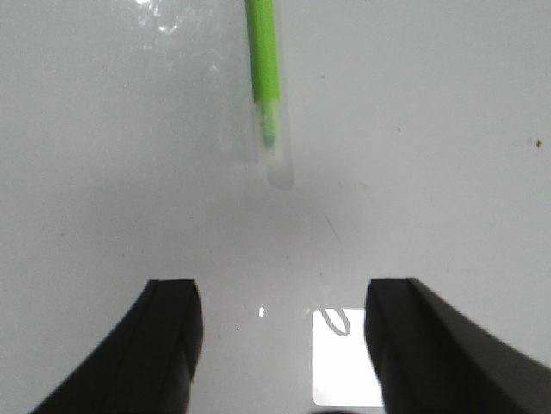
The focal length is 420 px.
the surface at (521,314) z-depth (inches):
10
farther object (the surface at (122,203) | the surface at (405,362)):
surface at (122,203)
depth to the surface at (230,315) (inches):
10
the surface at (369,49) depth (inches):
10
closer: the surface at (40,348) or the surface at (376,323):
surface at (376,323)
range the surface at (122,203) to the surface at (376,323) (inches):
8
